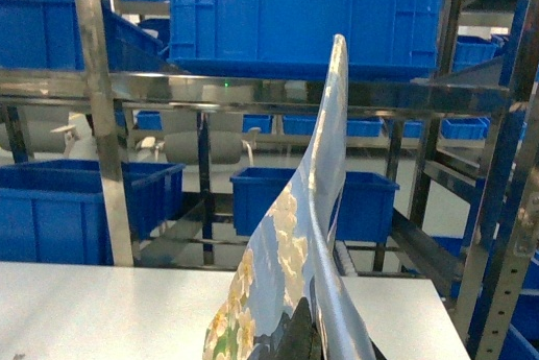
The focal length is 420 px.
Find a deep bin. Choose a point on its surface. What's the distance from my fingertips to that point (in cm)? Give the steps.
Where the fingertips would meet: pixel (322, 310), depth ≈ 10.1 cm
Deep bin: pixel (260, 15), depth ≈ 61.2 cm
Ahead = object depth - fingertip depth = 61.2 - 10.1 = 51.1 cm
Right of the fingertips ≈ -4.6 cm
Down from the fingertips ≈ -31.9 cm
Total distance = √(ahead² + right² + down²) = √(51.1² + (-4.6)² + (-31.9)²) = 60.4 cm
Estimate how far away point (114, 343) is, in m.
0.60
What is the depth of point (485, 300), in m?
0.83
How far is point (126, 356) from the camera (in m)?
0.58
